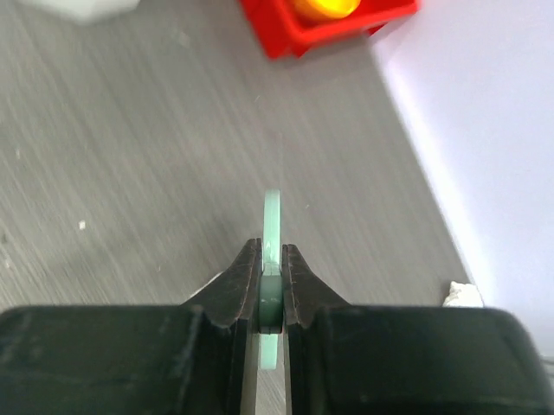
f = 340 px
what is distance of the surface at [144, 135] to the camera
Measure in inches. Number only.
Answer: 13.8
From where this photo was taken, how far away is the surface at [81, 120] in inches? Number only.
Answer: 12.7
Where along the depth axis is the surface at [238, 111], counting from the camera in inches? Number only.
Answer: 16.4
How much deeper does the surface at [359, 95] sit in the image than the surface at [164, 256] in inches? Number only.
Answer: 7.7
